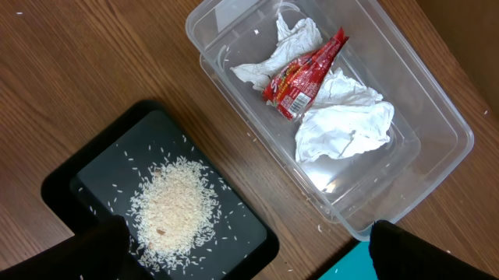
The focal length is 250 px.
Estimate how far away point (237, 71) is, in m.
0.34
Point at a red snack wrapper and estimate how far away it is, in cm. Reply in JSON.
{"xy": [291, 89], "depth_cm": 34.6}
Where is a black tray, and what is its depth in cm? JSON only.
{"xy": [79, 189], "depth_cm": 34.4}
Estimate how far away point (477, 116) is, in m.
0.41
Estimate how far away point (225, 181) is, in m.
0.36
